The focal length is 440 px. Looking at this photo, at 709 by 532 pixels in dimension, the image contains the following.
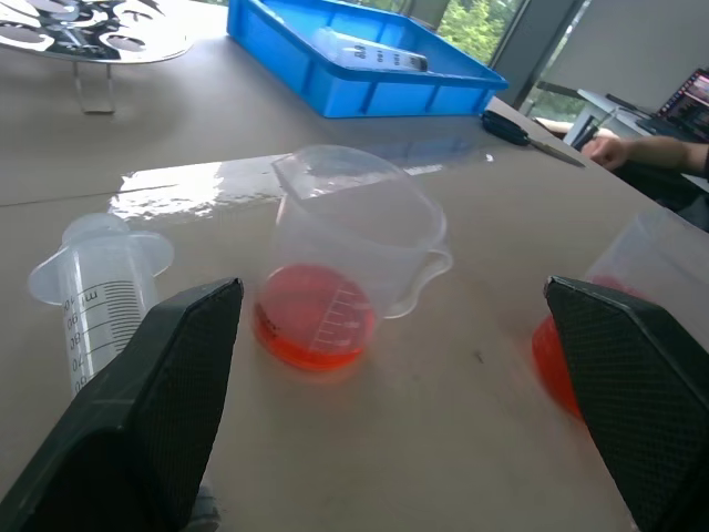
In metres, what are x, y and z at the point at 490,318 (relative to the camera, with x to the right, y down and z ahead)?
(0.091, 0.034, 0.296)

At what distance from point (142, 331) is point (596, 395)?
0.079m

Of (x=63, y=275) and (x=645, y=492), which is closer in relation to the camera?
(x=645, y=492)

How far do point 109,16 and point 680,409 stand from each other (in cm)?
45.3

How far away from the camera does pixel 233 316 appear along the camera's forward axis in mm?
92

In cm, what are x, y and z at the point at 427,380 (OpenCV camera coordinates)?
(3.8, 5.9, 23.1)

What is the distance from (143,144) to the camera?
29.1 cm

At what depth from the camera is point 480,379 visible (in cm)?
24.9

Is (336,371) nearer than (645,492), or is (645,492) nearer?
(645,492)

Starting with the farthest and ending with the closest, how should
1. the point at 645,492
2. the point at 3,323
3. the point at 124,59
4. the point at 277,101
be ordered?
the point at 277,101
the point at 124,59
the point at 3,323
the point at 645,492

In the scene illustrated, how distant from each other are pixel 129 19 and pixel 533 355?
1.370 feet

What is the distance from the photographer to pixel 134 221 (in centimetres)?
23.4

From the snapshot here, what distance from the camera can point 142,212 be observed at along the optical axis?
0.795ft

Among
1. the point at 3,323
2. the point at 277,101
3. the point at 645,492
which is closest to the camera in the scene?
the point at 645,492

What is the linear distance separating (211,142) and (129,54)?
88 mm

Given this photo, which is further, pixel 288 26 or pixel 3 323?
pixel 288 26

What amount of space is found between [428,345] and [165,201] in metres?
0.175

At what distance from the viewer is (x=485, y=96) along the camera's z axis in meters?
0.641

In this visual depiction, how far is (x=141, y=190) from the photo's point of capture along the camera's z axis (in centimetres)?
25.7

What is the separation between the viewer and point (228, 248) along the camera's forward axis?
24.5cm

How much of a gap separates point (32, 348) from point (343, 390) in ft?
0.409

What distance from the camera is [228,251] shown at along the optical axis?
24.4 centimetres

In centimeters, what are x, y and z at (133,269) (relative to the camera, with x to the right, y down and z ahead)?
(-9.4, 0.1, 18.5)
